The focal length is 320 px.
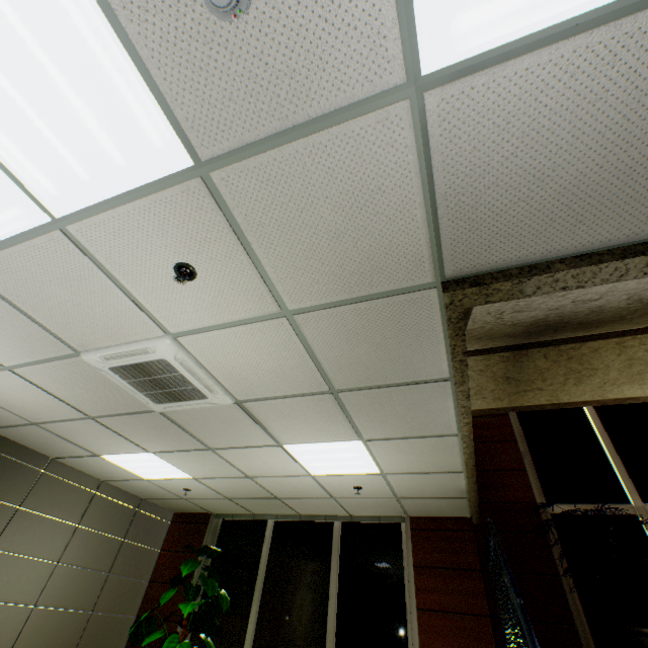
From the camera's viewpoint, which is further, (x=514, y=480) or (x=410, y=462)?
(x=514, y=480)

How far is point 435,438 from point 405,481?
1339 mm

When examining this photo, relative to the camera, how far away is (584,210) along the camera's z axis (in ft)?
4.98

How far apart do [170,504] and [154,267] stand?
21.0 ft

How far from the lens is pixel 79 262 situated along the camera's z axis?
2.06 metres

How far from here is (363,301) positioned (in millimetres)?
2074

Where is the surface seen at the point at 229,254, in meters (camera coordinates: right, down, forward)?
(-0.56, -0.41, 1.90)

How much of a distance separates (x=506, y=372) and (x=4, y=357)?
635 cm

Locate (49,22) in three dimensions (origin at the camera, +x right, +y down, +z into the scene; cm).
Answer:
(-103, -112, 121)

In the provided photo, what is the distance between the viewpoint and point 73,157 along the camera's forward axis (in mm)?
1570

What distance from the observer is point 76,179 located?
5.42 ft

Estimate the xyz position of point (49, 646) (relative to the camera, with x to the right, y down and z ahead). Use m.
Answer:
(-3.95, 4.64, 4.66)

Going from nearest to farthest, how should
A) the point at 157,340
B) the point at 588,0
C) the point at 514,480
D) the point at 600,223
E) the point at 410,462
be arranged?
1. the point at 588,0
2. the point at 600,223
3. the point at 157,340
4. the point at 410,462
5. the point at 514,480

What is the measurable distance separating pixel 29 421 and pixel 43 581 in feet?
8.62

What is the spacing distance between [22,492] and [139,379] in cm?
372

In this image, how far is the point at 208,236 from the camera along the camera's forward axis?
182 cm

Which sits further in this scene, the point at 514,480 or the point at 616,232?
the point at 514,480

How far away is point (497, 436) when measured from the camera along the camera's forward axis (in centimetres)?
589

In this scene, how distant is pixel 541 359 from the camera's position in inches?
195

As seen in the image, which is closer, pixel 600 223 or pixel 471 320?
pixel 600 223

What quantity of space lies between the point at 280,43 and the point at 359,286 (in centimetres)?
118

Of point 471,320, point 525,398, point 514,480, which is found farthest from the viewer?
point 525,398

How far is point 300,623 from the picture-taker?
5188mm
